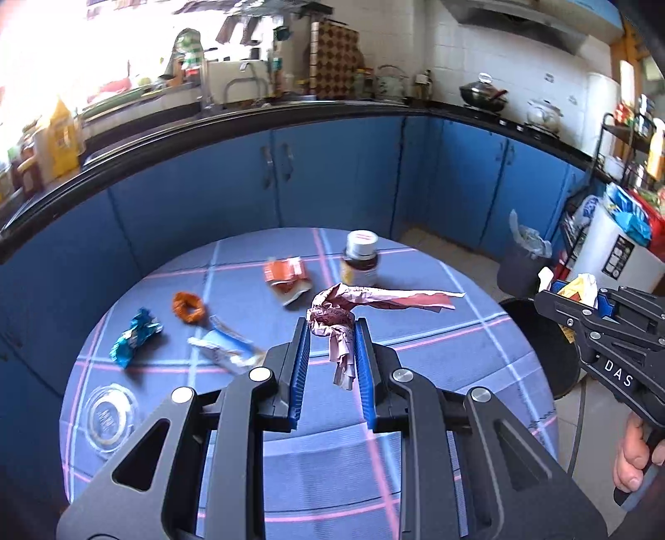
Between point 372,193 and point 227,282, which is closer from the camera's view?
point 227,282

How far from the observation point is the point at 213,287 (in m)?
0.314

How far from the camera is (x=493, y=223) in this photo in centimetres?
124.2

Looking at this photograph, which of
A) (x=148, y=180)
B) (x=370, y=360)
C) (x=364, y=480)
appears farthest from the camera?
(x=148, y=180)

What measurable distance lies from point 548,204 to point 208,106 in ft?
5.296

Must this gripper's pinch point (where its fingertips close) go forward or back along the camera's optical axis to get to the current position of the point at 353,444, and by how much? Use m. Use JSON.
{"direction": "forward", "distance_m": 0.042}

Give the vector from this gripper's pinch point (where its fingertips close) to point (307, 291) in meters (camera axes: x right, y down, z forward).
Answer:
(-0.029, -0.005, 0.181)

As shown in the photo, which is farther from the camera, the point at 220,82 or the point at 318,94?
the point at 318,94

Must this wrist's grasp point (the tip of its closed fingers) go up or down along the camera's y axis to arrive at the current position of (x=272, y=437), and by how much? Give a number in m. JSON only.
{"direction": "down", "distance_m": 0.107}

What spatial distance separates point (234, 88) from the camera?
75.3 cm

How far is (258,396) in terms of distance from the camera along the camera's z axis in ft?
0.220

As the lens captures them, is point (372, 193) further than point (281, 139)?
Yes

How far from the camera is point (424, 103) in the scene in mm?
1422

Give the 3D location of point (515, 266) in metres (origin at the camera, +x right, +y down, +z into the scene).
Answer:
(0.933, -0.003, 1.054)

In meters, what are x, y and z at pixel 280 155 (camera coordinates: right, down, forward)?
(-0.123, -0.268, 0.568)

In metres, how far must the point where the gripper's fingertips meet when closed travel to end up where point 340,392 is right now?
0.113

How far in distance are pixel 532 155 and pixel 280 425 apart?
1.468 metres

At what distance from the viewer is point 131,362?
21.2 centimetres

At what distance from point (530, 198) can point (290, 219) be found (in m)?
1.236

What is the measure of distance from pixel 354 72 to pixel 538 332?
140.1 cm

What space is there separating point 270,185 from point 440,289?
0.458m

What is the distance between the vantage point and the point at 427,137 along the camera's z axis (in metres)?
1.238

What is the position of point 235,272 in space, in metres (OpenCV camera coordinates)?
(-0.132, 0.007, 0.337)

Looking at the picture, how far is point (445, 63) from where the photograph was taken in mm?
1279

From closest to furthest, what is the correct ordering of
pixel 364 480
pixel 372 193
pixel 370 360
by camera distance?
pixel 370 360 → pixel 364 480 → pixel 372 193

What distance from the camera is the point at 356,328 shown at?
0.107 m

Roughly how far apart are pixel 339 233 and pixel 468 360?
10.71 inches
